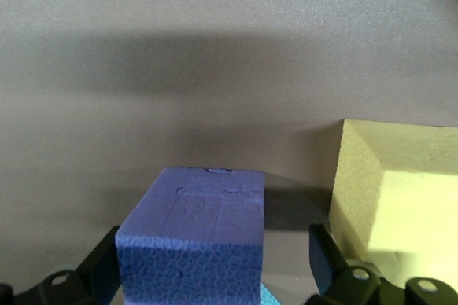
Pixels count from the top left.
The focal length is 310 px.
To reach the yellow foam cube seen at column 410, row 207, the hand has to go right.
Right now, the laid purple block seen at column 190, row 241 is 5.5 cm from the gripper tips.
